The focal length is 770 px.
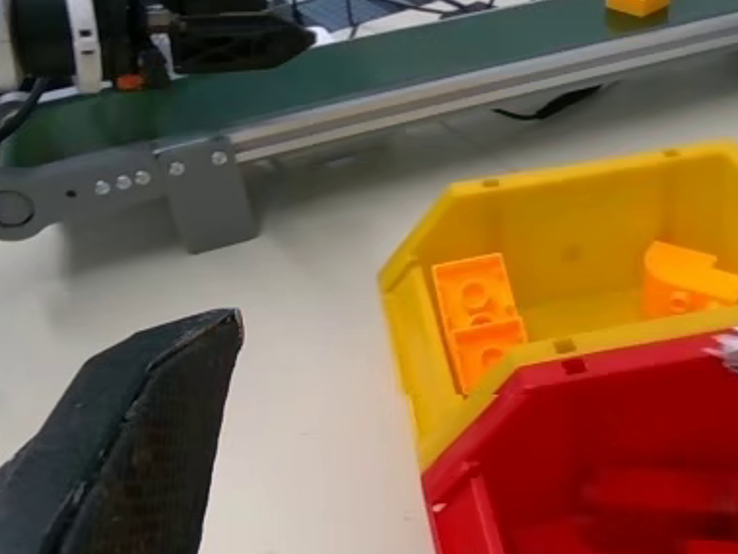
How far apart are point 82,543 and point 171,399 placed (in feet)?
0.07

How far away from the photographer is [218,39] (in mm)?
388

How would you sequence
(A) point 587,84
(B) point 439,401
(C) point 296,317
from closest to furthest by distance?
(B) point 439,401 < (C) point 296,317 < (A) point 587,84

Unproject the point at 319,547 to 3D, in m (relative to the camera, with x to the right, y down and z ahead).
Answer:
(-0.019, 0.104, 0.300)

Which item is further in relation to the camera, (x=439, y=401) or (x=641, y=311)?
(x=641, y=311)

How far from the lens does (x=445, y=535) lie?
26.3cm

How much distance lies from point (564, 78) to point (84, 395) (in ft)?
1.47

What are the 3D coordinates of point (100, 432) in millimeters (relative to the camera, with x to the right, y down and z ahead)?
(-24, 14, 70)

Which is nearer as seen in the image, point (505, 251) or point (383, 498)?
point (383, 498)

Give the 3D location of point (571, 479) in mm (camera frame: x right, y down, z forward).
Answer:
(73, 73, 273)

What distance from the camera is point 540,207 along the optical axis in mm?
348

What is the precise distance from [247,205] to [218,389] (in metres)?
0.36

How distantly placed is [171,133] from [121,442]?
0.38 metres

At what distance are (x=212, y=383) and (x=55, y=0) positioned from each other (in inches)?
13.14

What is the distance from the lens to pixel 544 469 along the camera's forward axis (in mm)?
269

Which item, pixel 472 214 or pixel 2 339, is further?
pixel 2 339

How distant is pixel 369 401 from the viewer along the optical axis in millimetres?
355

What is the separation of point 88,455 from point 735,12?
1.750 ft

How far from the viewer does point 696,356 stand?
0.797ft

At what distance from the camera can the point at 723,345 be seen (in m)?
0.24

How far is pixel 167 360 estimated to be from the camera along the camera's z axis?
81 mm

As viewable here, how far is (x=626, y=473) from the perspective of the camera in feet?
0.88

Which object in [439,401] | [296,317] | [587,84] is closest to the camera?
[439,401]
